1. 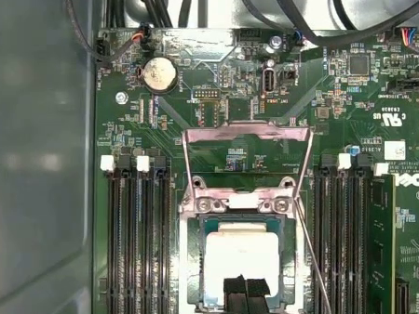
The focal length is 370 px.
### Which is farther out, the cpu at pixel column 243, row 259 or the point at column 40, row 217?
the cpu at pixel column 243, row 259

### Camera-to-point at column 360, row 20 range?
around 239 millimetres

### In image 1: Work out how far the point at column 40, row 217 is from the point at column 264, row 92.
around 142 millimetres

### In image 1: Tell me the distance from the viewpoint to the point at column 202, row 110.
around 229 millimetres

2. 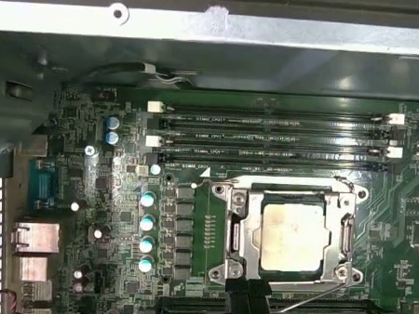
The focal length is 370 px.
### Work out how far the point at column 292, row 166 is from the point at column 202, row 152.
around 60 millimetres

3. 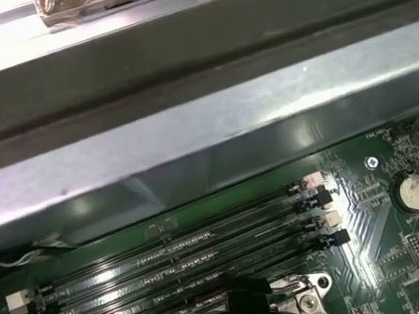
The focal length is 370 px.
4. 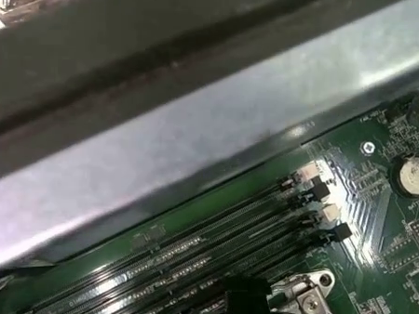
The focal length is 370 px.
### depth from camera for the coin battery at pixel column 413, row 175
around 181 millimetres

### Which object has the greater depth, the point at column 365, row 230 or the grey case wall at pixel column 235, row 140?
the point at column 365, row 230

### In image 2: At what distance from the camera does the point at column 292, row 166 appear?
around 239 millimetres

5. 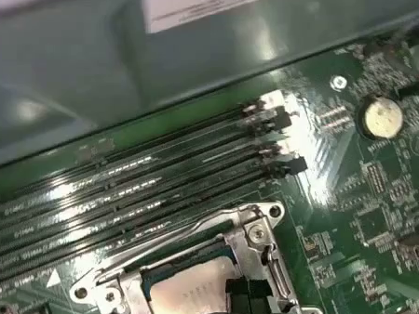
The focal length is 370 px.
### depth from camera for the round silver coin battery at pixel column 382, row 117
around 176 millimetres

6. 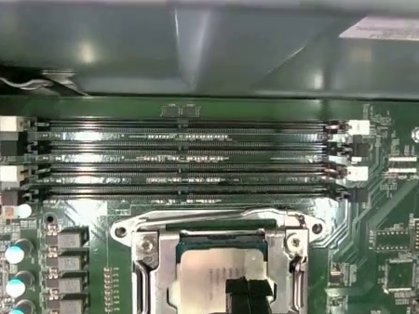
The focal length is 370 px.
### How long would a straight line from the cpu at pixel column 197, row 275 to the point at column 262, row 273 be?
around 31 millimetres

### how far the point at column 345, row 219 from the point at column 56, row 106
around 149 millimetres

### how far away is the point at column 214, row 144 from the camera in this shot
around 175 millimetres

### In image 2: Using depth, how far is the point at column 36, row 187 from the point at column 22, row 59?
around 101 millimetres

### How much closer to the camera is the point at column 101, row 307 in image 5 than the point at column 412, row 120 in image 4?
29 millimetres

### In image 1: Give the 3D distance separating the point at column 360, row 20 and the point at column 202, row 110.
around 122 millimetres

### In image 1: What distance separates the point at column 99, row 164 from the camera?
around 230 millimetres

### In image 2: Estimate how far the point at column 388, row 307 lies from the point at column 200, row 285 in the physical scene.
around 129 millimetres

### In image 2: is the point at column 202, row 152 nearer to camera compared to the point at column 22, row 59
no

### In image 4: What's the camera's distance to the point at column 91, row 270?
around 173 millimetres

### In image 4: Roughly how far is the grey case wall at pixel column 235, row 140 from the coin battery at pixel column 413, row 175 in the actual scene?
around 180 millimetres

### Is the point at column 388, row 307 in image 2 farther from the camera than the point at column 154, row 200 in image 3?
yes

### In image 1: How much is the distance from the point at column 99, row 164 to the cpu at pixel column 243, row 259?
around 105 millimetres

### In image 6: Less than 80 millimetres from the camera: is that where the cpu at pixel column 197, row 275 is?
no

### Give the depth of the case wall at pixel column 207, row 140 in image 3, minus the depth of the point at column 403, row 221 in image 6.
-136 millimetres

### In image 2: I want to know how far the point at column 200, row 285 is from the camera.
around 244 millimetres

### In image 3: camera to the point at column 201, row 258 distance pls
around 189 millimetres

